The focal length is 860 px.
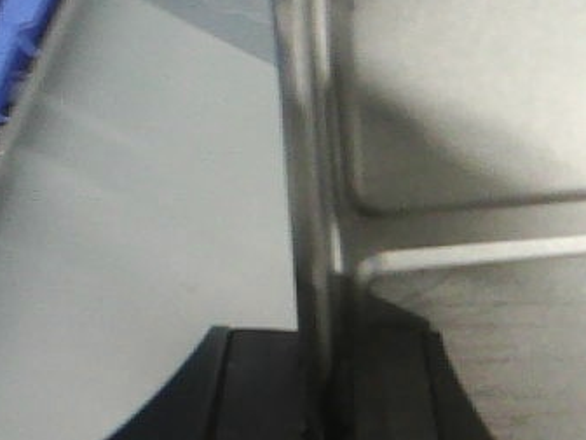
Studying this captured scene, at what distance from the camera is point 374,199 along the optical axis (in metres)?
0.11

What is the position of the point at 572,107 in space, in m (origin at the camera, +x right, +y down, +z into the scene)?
(0.036, -0.014, 0.109)

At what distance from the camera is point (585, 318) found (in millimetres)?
118

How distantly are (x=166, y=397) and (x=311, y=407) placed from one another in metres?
0.02

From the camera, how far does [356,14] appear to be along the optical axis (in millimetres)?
104

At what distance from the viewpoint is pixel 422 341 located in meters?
0.10

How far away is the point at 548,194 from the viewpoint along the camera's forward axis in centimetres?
11.1

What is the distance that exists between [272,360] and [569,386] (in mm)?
48

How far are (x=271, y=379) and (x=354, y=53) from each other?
0.134 ft

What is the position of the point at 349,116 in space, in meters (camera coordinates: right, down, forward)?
(0.007, -0.013, 0.107)

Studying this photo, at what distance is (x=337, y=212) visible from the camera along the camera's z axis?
0.11 m

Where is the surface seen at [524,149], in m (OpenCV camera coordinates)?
(0.030, -0.009, 0.109)

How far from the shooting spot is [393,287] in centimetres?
11.1

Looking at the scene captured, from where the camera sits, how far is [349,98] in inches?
4.19

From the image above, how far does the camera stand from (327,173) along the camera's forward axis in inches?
4.16

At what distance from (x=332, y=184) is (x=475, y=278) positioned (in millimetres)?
23

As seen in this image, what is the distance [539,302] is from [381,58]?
0.04m
